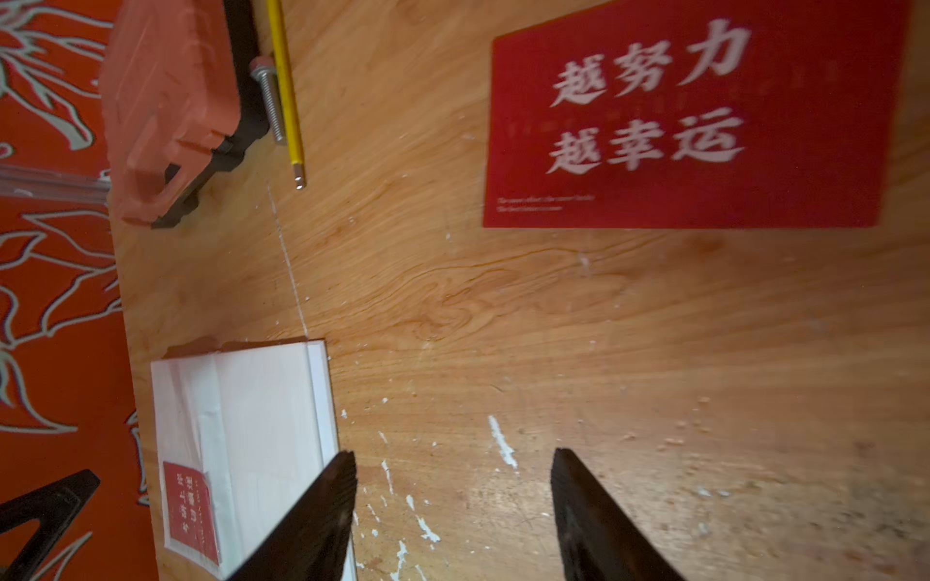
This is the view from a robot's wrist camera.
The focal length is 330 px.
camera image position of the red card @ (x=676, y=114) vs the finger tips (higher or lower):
Higher.
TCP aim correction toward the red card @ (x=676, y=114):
3.6 inches right and 3.4 inches up.
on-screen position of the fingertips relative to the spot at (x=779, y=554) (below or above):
Above.
